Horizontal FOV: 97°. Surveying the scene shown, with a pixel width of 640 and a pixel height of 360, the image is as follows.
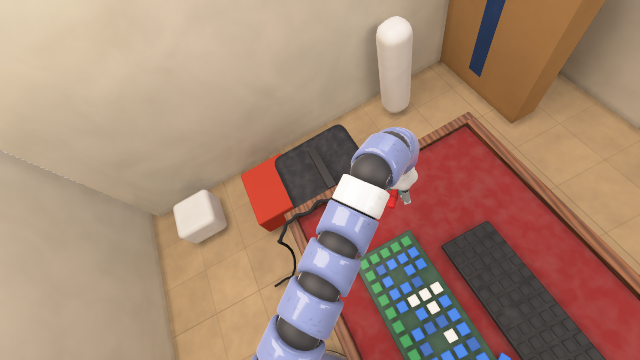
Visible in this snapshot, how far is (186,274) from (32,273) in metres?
0.889

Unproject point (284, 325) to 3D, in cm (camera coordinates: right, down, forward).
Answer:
(-6.1, 24.8, 48.7)

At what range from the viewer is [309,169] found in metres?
1.479

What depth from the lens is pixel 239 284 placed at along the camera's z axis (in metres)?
1.989

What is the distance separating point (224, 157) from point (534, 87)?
2.092 meters

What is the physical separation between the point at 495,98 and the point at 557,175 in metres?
0.639

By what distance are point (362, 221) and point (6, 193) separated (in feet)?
6.266

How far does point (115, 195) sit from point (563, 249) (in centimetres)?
250.3

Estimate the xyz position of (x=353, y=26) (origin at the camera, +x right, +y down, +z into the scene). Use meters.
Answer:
(0.208, -0.951, 1.769)

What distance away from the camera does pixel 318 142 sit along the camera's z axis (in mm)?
1537

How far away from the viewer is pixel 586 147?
1.805 m

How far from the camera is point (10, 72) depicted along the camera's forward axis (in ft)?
4.002

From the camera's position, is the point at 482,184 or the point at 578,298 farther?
the point at 482,184

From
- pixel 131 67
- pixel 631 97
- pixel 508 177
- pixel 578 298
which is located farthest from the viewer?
pixel 631 97

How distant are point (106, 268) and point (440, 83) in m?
2.677

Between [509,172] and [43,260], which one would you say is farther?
[43,260]

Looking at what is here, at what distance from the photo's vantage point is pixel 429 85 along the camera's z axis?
2299 millimetres

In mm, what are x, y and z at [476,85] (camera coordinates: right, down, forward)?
(1161, -701, 2120)

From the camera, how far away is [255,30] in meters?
1.528

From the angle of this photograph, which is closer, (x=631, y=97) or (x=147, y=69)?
(x=147, y=69)

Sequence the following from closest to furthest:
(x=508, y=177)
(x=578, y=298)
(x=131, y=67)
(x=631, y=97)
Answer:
(x=578, y=298) → (x=508, y=177) → (x=131, y=67) → (x=631, y=97)

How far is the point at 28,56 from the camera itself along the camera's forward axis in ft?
3.950

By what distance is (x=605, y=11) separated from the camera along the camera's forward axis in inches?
63.79
